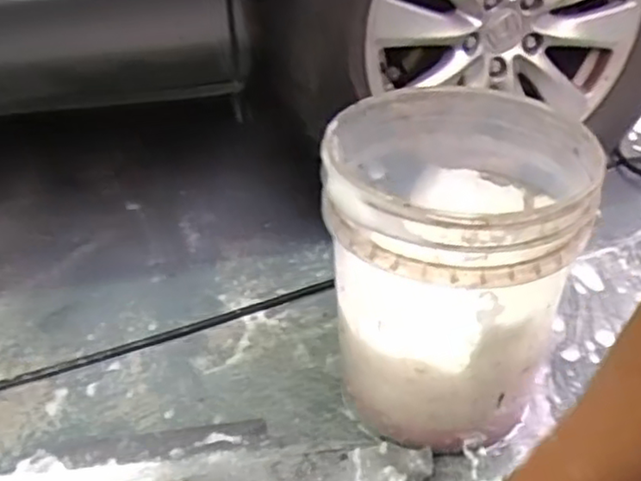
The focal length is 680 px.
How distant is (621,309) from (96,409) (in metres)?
0.798

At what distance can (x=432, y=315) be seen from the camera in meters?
0.709

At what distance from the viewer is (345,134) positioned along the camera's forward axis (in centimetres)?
81.7

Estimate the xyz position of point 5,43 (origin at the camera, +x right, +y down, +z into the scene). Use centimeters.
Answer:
(-36.8, -22.7, 86.6)

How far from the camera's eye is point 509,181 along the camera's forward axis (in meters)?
0.884

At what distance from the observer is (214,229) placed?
4.149 feet

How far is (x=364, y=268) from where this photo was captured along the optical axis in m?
0.723

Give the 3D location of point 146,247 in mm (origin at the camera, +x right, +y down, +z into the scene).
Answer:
(-298, 16, 1212)

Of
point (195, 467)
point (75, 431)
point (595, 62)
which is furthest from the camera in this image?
point (595, 62)

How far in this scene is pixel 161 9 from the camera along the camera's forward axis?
89.4 centimetres

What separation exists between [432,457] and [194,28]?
62.2 centimetres

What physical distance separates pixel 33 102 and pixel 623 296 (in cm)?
91.5

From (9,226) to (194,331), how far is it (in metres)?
0.444

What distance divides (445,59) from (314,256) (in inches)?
15.19

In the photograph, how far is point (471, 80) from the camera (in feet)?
3.661

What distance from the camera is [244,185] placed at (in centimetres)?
138.9

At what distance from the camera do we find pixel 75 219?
1.277 m

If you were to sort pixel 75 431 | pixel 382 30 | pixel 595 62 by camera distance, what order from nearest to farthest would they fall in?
pixel 75 431, pixel 382 30, pixel 595 62

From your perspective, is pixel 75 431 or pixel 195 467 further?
pixel 75 431

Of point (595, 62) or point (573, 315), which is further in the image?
point (595, 62)

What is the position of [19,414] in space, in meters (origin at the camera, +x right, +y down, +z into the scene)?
(-0.396, 0.232, 0.913)

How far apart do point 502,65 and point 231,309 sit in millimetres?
583

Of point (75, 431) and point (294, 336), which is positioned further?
point (294, 336)
